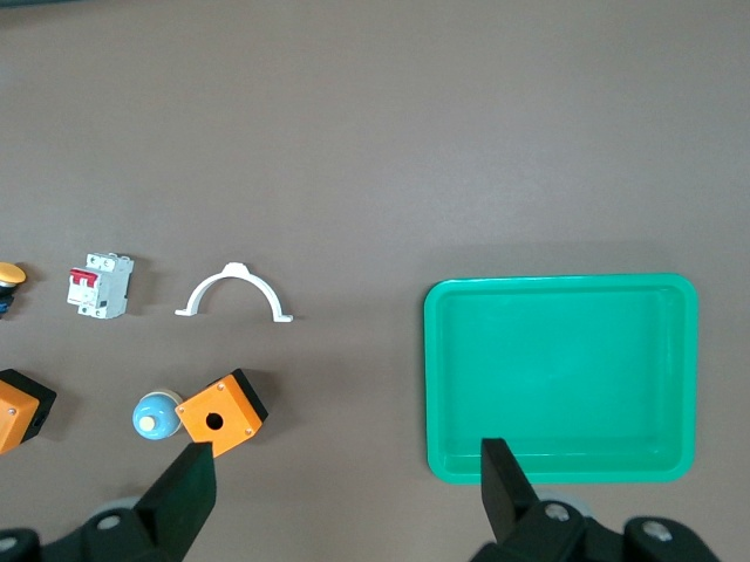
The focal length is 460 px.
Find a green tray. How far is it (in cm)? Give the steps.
Position in the image: (568, 368)
Edges: (425, 382), (695, 376)
Size in the image = √((695 - 425)² + (382 - 376)²) = 270 px
True size ≈ 33.0 cm
Distance from the camera = focal length · true size / size in the image = 460 · 33.0 / 270 = 56.2 cm
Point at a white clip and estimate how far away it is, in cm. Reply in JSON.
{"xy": [236, 269], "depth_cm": 58.1}
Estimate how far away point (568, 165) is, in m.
0.564
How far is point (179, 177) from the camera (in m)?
0.589
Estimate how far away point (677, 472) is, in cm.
56.3
